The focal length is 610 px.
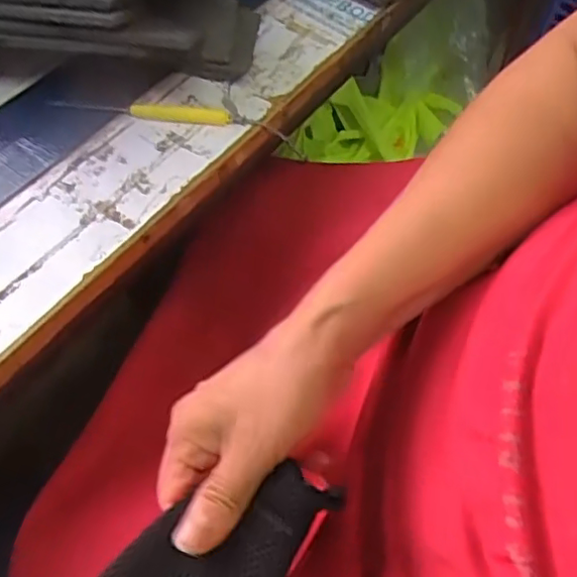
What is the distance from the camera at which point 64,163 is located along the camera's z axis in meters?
0.438

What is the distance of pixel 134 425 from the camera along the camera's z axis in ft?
1.821

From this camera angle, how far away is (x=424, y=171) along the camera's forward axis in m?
0.336

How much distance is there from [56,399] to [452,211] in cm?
67.5

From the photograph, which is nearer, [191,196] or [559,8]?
[191,196]

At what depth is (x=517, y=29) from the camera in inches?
46.61

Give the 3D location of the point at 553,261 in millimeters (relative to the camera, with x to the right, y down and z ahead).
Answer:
(127, -13, 292)

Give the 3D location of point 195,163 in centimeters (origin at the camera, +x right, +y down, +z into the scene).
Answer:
(-6.7, -9.0, 44.1)

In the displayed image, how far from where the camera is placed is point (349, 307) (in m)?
0.301

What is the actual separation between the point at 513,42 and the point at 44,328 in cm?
113.5

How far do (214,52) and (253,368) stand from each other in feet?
0.906

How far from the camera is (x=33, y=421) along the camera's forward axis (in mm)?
820

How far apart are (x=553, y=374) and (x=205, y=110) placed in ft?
1.045

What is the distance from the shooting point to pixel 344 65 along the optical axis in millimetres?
520

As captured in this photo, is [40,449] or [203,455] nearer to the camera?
[203,455]

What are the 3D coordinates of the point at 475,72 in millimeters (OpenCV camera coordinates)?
(341, -394, 1111)

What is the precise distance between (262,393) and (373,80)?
32.42 inches

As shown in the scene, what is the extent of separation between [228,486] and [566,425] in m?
0.152

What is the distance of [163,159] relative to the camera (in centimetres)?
44.4

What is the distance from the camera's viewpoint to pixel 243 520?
0.951 ft

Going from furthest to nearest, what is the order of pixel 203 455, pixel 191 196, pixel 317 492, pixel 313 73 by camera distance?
pixel 313 73, pixel 191 196, pixel 203 455, pixel 317 492

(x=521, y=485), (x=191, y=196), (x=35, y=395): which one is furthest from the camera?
(x=35, y=395)

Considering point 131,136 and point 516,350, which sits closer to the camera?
point 516,350
